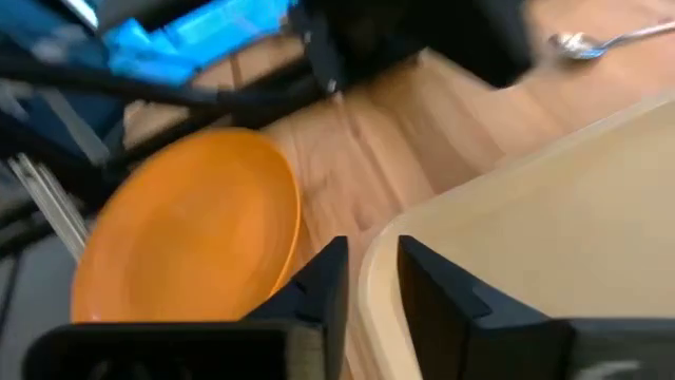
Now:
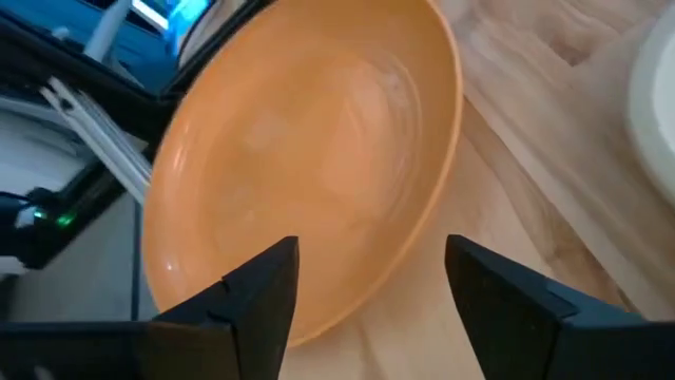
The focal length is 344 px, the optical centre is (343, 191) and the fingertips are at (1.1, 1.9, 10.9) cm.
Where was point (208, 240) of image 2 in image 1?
[126, 296]
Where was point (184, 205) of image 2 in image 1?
[111, 266]
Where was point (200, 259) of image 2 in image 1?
[119, 312]
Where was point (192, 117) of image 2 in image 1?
[128, 205]
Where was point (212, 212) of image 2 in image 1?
[133, 275]
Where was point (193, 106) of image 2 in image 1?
[130, 196]
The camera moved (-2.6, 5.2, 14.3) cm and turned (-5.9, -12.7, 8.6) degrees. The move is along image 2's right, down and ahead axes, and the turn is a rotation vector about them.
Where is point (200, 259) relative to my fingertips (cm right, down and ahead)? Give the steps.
In image 1: (119, 312)
Lens distortion: small, but the point shifts too little to triangulate reliably
Depth ≈ 23.3 cm
Right of the camera = (x − centre x) × depth / focal length = (200 − 343) × 23.3 / 344 = -9.7 cm
Down from the camera = (y − centre y) × depth / focal length = (259 − 191) × 23.3 / 344 = 4.6 cm
Offset = (right, down, depth) − fingertips = (-9.7, 4.6, 23.3) − (1.1, 1.9, 10.9) = (-10.8, 2.7, 12.4) cm
Between the fingers? no
